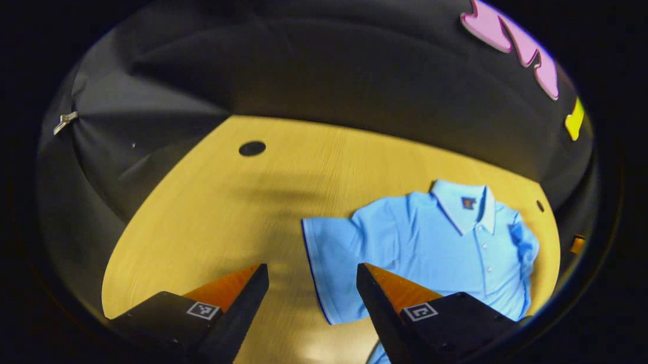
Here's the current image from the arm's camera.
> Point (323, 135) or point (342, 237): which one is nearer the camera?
Point (342, 237)
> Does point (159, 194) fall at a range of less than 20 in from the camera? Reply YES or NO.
YES
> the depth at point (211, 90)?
12.2 in
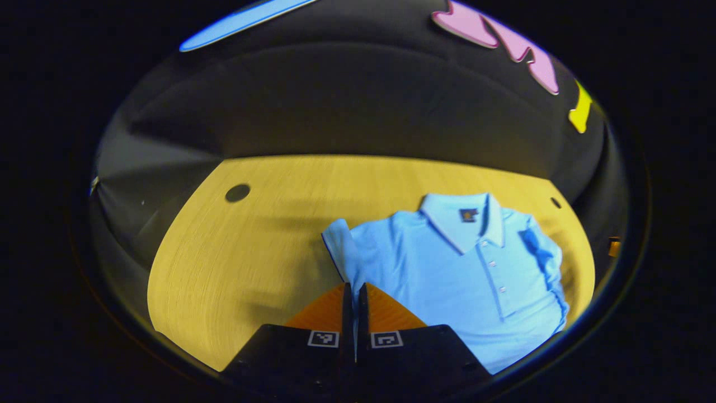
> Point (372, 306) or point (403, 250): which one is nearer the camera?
Point (372, 306)
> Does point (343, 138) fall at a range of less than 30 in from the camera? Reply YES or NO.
YES
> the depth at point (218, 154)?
12.2 in
